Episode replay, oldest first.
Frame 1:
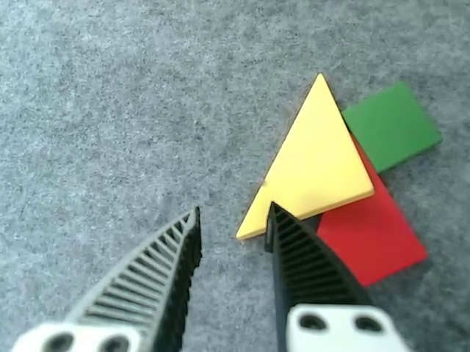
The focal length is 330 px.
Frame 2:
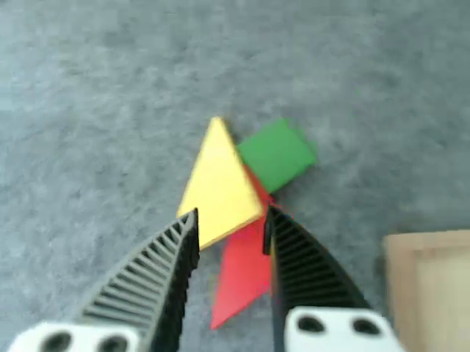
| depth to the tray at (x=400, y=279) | 18.1 cm. |
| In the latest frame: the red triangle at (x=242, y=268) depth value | 18.5 cm. |
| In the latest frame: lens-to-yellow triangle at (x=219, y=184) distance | 18.9 cm. |
